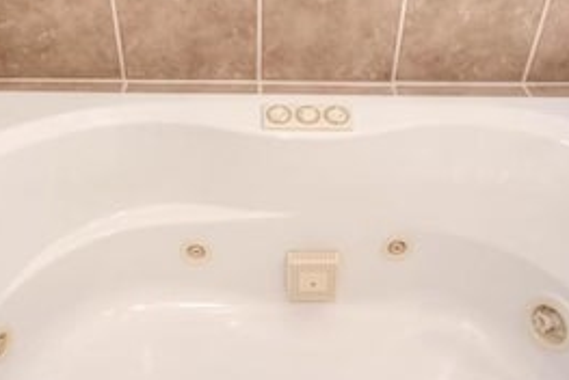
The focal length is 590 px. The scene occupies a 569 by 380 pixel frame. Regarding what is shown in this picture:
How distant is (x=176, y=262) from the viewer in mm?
1228

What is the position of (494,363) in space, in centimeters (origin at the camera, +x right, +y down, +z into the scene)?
(42, 35, 119)

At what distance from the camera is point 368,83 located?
1.20m

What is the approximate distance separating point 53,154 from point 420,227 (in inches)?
28.7

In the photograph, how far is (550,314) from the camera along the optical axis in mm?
1151

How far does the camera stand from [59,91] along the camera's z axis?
116cm

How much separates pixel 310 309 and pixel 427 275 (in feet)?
0.84

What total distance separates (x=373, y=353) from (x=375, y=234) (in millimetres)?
244

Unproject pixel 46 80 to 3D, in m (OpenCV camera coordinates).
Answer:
(-0.49, -0.22, 1.18)

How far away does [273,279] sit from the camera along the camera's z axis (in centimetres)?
124

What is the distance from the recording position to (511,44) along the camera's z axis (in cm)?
117

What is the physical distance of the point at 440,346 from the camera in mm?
1222

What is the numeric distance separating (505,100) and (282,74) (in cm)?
44

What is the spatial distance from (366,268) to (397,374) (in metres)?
0.22

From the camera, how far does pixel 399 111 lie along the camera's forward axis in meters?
1.12

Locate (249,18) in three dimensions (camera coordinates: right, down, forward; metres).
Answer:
(-0.07, -0.32, 1.11)

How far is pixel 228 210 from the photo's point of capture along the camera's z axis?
3.89ft

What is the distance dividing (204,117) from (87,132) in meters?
0.22
